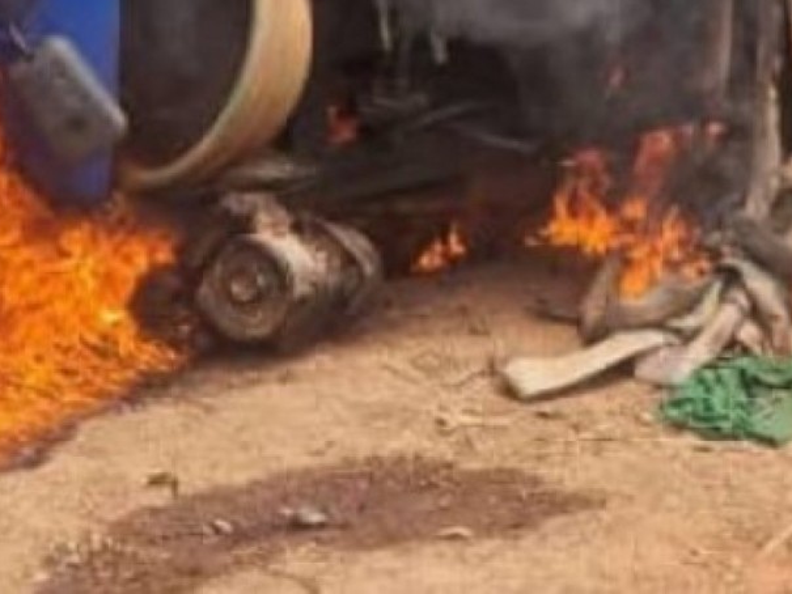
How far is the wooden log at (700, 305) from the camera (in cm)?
638.7
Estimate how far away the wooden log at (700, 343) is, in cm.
625.8
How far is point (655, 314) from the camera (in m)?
6.418
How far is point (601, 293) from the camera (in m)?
6.527
